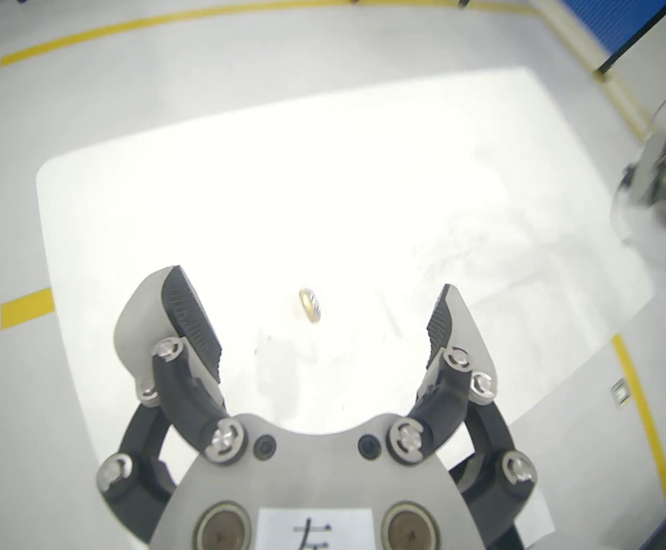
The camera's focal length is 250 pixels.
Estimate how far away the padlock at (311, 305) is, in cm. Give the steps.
Actual size ≈ 4.9 cm
Edge pixels: (303, 287), (318, 321)
Apparent size = √((318 - 303)² + (321 - 287)²) = 37 px
Depth = focal length × actual size / apparent size = 250 × 4.9 / 37 = 33.1 cm
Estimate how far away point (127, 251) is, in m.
0.31
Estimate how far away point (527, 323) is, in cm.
39.4
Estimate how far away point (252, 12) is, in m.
1.38
